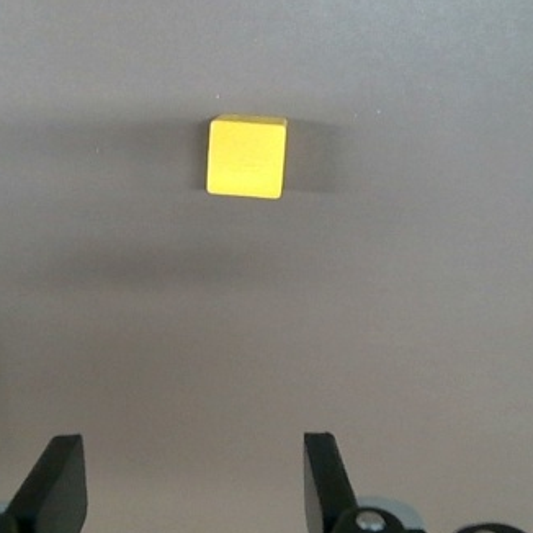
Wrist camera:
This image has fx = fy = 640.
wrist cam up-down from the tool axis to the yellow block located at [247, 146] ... up by 3.4 in
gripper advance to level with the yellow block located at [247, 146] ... 10.5 in
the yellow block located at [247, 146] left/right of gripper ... right
